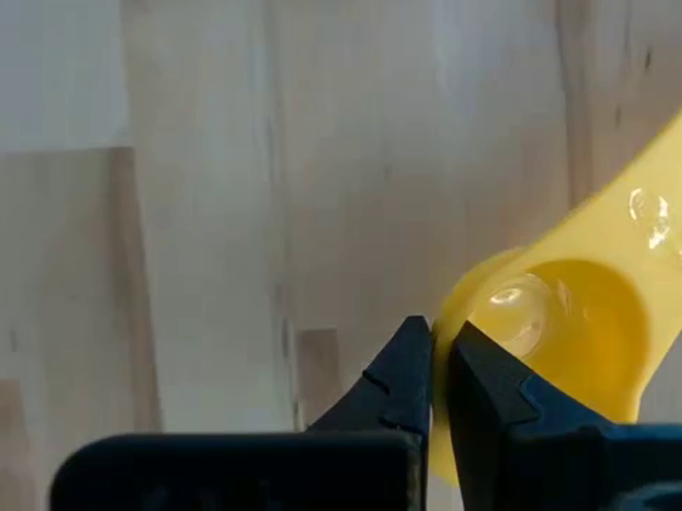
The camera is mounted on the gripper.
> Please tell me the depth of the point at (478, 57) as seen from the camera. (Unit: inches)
4.9
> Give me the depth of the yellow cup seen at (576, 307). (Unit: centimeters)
11.1
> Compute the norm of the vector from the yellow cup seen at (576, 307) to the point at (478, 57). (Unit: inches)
2.9
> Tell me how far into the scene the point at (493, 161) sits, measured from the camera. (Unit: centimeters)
12.6
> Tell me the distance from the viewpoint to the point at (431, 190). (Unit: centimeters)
13.0
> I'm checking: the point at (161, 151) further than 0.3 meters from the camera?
No.
